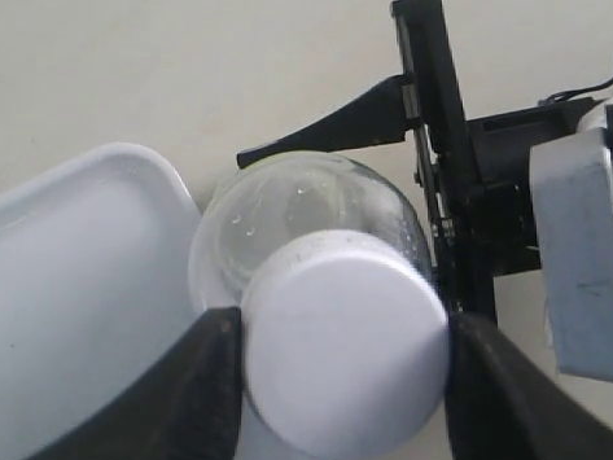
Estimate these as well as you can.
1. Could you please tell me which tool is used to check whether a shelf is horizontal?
A spirit level.
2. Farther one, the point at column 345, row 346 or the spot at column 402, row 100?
the spot at column 402, row 100
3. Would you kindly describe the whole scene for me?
A smooth white round object is at the front, between two dark, blurry gripper fingers. Behind it is a clear rounded object next to a black mechanism with a grey boxy part. A white tray-like item lies to the left on a pale surface.
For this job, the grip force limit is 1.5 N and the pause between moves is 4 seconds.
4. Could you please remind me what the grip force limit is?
1.5 N
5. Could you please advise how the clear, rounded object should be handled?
Gently, without squeezing hard.
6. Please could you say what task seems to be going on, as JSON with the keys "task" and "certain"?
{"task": "gripping or positioning a white round object near a clear one", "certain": false}
